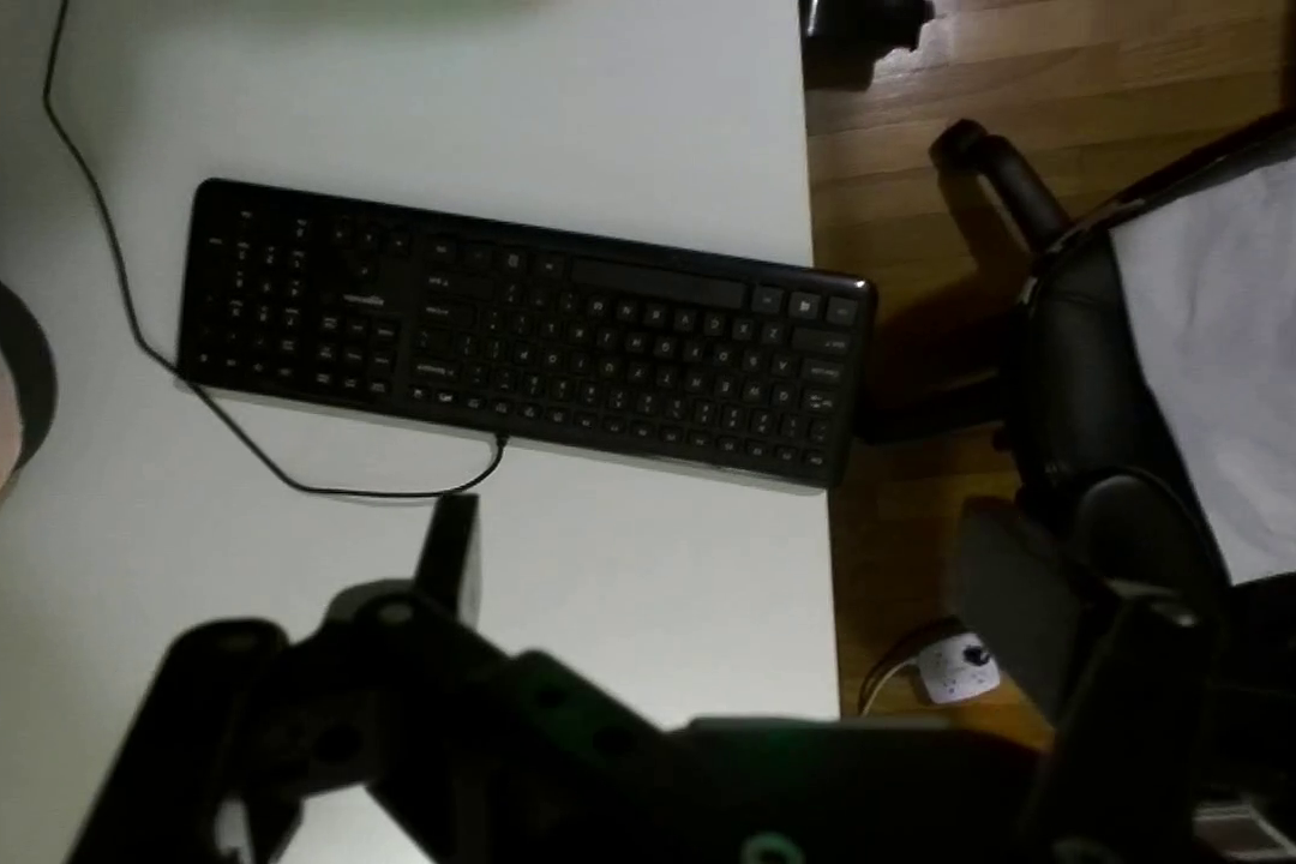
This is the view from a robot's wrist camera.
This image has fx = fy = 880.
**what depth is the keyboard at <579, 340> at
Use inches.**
From where the picture was taken, the keyboard at <579, 340> is about 22.6 inches away.

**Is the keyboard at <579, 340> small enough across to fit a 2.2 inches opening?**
No

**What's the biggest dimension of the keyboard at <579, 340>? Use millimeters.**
The physical length of the keyboard at <579, 340> comes to roughly 451 millimeters.

